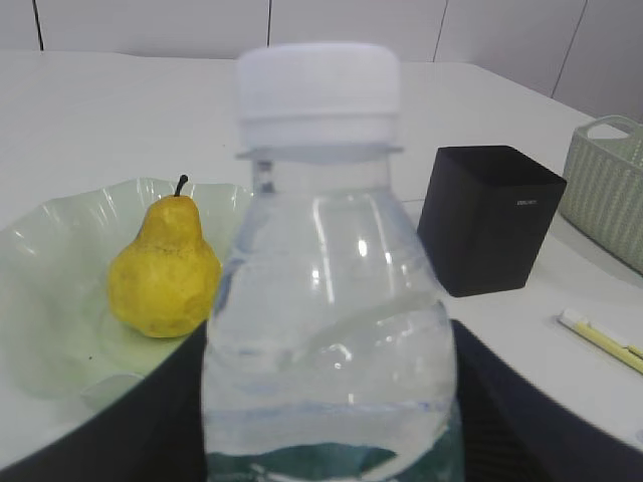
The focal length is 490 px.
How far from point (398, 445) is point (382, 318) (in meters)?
0.022

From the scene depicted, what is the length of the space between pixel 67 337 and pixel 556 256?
1.421ft

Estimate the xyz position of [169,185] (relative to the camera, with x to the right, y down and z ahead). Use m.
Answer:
(-0.126, -0.033, 0.409)

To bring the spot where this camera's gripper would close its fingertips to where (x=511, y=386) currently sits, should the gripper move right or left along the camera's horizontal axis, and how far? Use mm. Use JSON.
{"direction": "right", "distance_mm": 31}

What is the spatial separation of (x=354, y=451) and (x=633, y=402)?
12.94 inches

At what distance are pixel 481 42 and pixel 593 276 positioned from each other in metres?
0.874

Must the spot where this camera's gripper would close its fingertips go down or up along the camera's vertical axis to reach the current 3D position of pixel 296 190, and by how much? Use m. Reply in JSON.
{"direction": "up", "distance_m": 0.038}

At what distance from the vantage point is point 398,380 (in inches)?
3.48

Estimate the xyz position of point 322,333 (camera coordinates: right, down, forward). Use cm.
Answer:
(0.0, 1.9, 8.7)

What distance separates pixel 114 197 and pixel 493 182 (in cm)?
29.2

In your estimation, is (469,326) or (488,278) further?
(488,278)

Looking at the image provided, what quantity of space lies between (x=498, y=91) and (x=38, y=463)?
3.558 feet

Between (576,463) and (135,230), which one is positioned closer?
(576,463)

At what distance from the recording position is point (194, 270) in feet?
1.023

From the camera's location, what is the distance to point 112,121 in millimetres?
642

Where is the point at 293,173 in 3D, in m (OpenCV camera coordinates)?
(-0.005, -0.010, 0.092)

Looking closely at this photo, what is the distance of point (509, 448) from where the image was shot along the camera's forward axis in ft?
0.245

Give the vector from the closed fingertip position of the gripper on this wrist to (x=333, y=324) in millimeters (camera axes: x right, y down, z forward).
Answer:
(0, -14, -33)

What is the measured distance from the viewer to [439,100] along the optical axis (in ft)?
3.007

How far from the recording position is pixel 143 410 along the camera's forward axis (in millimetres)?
79

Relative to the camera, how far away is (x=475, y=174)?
385mm

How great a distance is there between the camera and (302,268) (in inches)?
3.51

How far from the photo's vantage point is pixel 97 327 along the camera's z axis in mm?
325

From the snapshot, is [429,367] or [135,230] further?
[135,230]

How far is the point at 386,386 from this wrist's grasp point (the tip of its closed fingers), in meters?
0.035

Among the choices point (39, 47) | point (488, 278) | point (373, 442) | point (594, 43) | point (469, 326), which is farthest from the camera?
point (594, 43)

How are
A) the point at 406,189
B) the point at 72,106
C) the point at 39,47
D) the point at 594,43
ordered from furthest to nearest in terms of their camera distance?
the point at 594,43 → the point at 39,47 → the point at 72,106 → the point at 406,189
